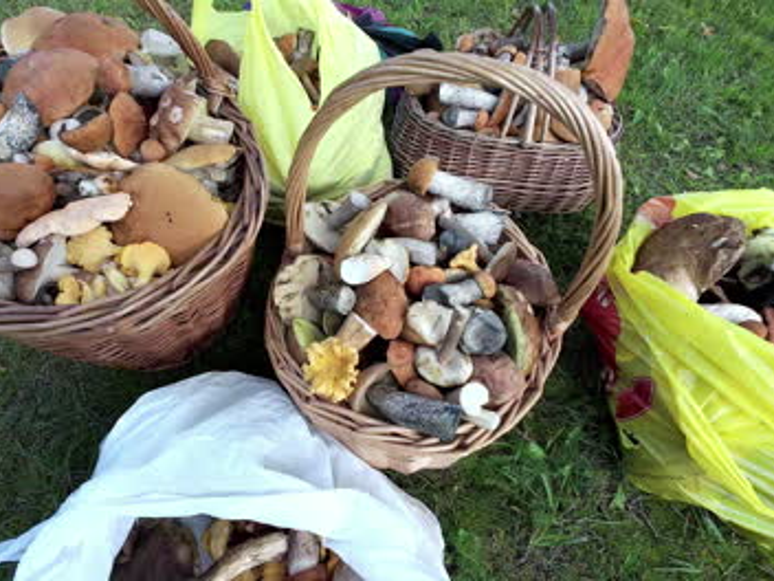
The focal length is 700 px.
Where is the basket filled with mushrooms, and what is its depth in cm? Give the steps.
Pixel: (425, 289)
Endpoints: (363, 456), (509, 69)
Span in the image = √((509 - 363)² + (456 - 69)²) = 414 px
Actual span ≈ 43.9 cm
Depth = focal length · actual span / span in the image = 700 · 43.9 / 414 = 74.2 cm
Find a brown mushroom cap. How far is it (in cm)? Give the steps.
Pixel: (170, 212)
Endpoints: (122, 188), (218, 232)
Span in the image = √((218 - 122)² + (232 - 188)²) = 106 px
Actual span ≈ 11.3 cm
Depth = focal length · actual span / span in the image = 700 · 11.3 / 106 = 74.6 cm
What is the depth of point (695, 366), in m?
0.792
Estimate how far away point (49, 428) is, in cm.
97.2
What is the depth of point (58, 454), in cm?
95.2
